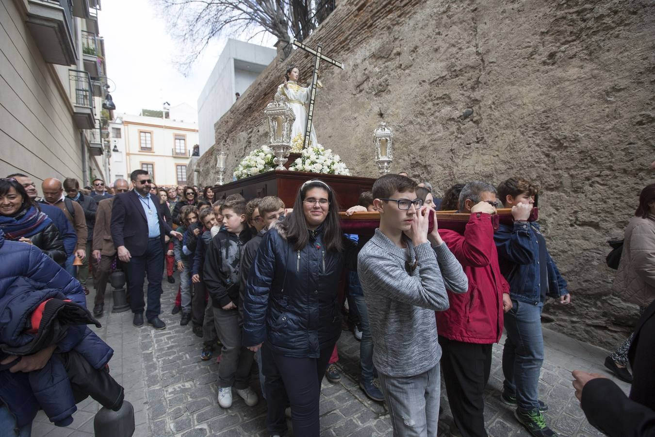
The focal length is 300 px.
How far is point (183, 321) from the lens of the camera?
4492 mm

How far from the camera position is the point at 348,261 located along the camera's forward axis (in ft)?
7.87

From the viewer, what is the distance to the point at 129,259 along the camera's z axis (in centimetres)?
429

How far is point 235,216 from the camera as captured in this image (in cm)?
297

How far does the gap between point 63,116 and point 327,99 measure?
817cm

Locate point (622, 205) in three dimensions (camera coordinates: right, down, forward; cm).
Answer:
(328, -15, 339)

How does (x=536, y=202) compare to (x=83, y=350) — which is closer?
(x=83, y=350)

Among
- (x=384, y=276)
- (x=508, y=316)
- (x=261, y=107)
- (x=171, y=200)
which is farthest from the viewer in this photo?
(x=261, y=107)

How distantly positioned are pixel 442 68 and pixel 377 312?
205 inches

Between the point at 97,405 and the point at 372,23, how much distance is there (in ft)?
26.5

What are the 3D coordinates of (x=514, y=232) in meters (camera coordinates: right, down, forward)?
(1.33, 0.10, 2.17)

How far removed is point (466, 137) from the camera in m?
5.01

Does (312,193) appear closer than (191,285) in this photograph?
Yes

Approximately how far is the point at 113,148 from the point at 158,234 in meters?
33.2

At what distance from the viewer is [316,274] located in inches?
79.5

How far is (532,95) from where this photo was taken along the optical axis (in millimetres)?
4113

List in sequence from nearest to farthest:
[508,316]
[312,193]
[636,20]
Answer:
[312,193]
[508,316]
[636,20]

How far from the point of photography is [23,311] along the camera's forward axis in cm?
145

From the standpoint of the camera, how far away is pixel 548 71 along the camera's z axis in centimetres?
397

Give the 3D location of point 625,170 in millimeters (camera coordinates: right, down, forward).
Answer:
(3276, -531, 3352)

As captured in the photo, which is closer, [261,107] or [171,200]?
[171,200]

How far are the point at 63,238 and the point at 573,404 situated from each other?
578cm

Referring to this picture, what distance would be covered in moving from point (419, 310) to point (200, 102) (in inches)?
1006
